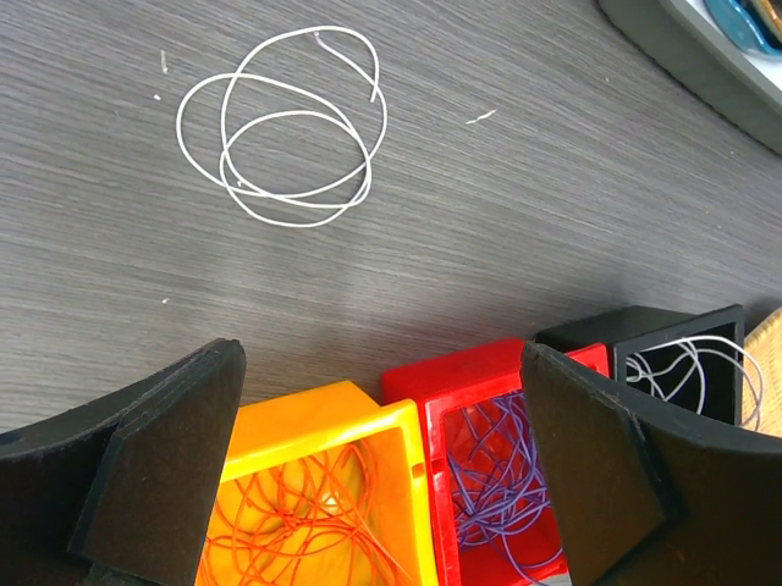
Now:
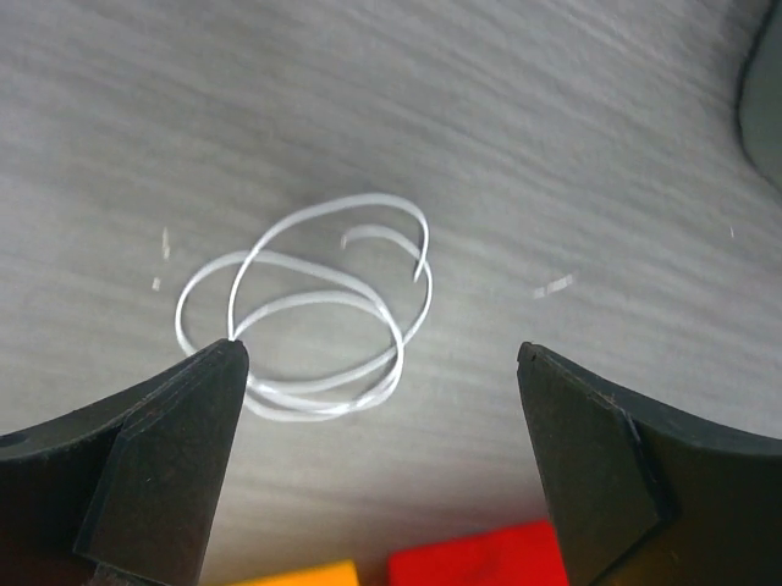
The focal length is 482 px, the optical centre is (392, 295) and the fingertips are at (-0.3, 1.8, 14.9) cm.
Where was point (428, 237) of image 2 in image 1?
[378, 65]
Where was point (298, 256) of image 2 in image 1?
[275, 78]
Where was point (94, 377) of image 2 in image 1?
[105, 182]
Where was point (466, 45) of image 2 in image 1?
out of view
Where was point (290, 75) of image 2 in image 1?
out of view
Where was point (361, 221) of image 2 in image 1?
[323, 49]
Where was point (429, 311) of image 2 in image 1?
[387, 131]
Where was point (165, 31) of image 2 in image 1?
out of view
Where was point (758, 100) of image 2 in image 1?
out of view
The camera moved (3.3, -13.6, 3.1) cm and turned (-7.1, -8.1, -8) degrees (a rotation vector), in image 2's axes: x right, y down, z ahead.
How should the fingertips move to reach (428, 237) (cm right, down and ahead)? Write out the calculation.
In image 1: (378, 65)
Lens distortion: small
With the camera's turn undone = (378, 65) rotated by (7.1, 8.1, 8) degrees = (487, -11)
Disparity in y = -11 - 237 = -248 px
Pixels from centre = -11 - 295 = -306 px
Depth = (focal length * move down - pixels from centre * move ahead) / disparity = (482 * (-13.6) - (-306) * 3.1) / (-248) = (-6555.2 - (-948.6)) / (-248) = -5606.6 / (-248) = 22.6 cm
Right of the camera = (x - centre x) * depth / focal length = (428 - 392) * 22.6 / 482 = 1.7 cm
Down from the camera = (y - centre y) * depth / focal length = (237 - 295) * 22.6 / 482 = -2.7 cm
From the fingertips = (right, down, depth) - fingertips = (1.7, -2.7, 22.6) - (-0.3, 1.8, 14.9) = (2.0, -4.5, 7.7) cm
Between the fingers? no
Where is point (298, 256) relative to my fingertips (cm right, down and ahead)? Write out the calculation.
In image 1: (275, 78)
Lens distortion: small
With the camera's turn undone = (275, 78) rotated by (7.1, 8.1, 8) degrees = (376, -3)
Disparity in y = -3 - 256 = -259 px
Pixels from centre = -3 - 295 = -298 px
Depth = (focal length * move down - pixels from centre * move ahead) / disparity = (482 * (-13.6) - (-298) * 3.1) / (-259) = (-6555.2 - (-923.8)) / (-259) = -5631.4 / (-259) = 21.7 cm
Right of the camera = (x - centre x) * depth / focal length = (298 - 392) * 21.7 / 482 = -4.2 cm
Down from the camera = (y - centre y) * depth / focal length = (256 - 295) * 21.7 / 482 = -1.8 cm
From the fingertips = (right, down, depth) - fingertips = (-4.2, -1.8, 21.7) - (-0.3, 1.8, 14.9) = (-3.9, -3.6, 6.8) cm
Between the fingers? no
